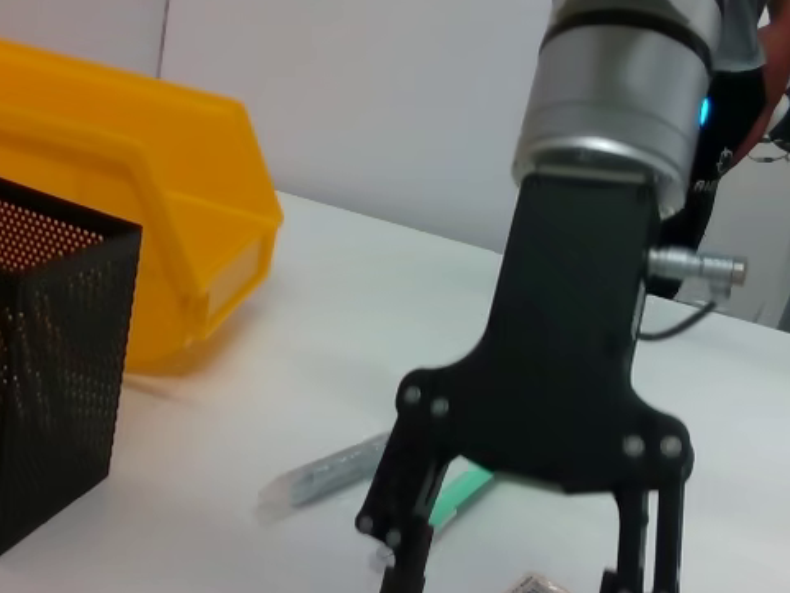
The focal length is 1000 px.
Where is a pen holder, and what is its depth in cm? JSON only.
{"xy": [12, 280], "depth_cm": 30.7}
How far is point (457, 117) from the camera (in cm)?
83.5
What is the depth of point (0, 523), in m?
0.34
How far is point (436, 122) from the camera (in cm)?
83.8
